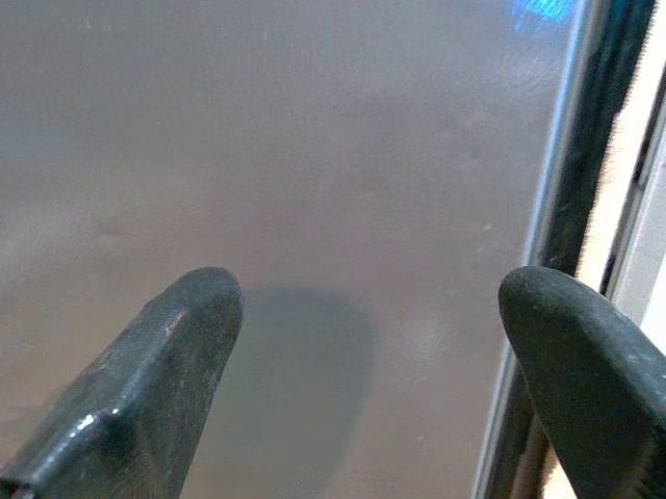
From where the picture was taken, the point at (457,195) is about 20 cm away.
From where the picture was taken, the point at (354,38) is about 18 cm away.
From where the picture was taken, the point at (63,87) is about 20 cm away.
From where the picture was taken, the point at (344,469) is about 27 cm away.
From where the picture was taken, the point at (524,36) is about 18 cm away.
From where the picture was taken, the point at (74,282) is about 24 cm away.
